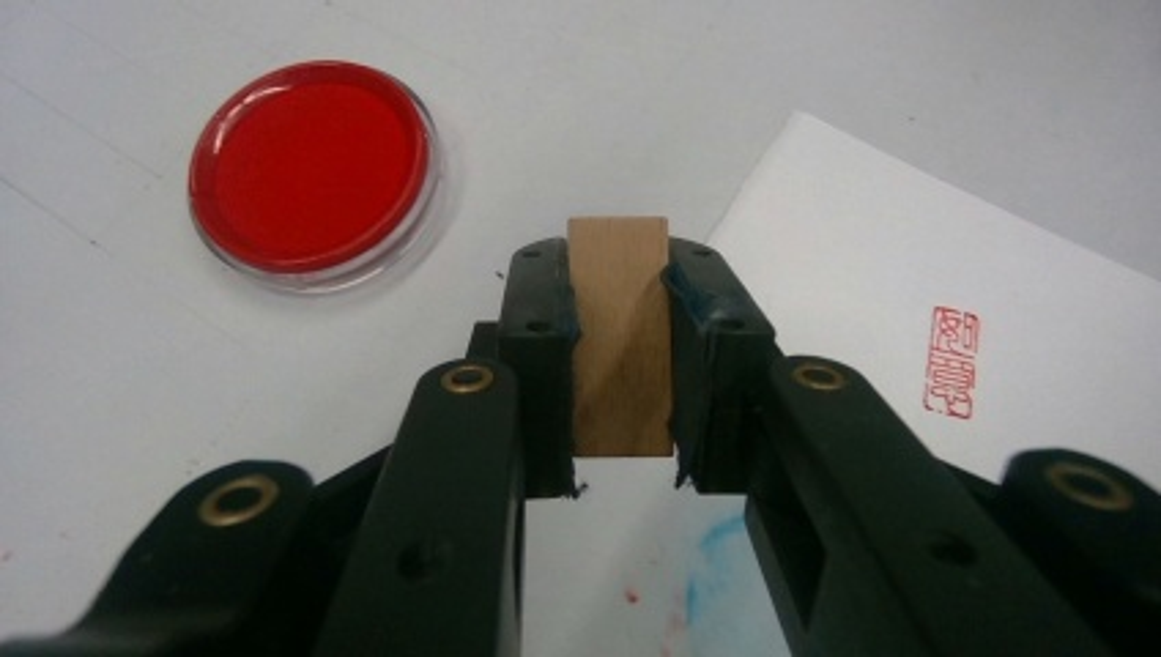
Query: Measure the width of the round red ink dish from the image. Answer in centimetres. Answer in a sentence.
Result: Measured across, the round red ink dish comes to 7.7 cm.
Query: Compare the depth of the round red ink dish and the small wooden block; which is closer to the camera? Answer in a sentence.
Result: Comparing the round red ink dish and the small wooden block, the smaller distance from the camera belongs to the small wooden block.
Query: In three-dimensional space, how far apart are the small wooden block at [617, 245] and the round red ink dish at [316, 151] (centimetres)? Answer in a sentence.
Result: In the real scene, the small wooden block at [617, 245] and the round red ink dish at [316, 151] are separated by 13.3 cm, point to point.
